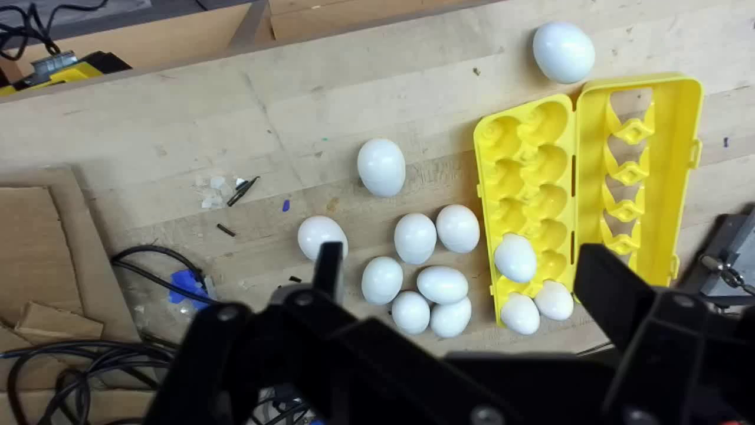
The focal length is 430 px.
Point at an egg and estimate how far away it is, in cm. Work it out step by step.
Position in the image: (554, 300)
Endpoints: (540, 291), (572, 312)
Span in the image = sqrt((572 - 540)**2 + (312 - 291)**2) = 38 px
True span ~ 4.6 cm
Distance from the camera = focal length * true span / span in the image = 430 * 4.6 / 38 = 52.1 cm
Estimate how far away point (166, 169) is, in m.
0.401
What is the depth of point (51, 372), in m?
0.461
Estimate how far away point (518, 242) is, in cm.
47.3
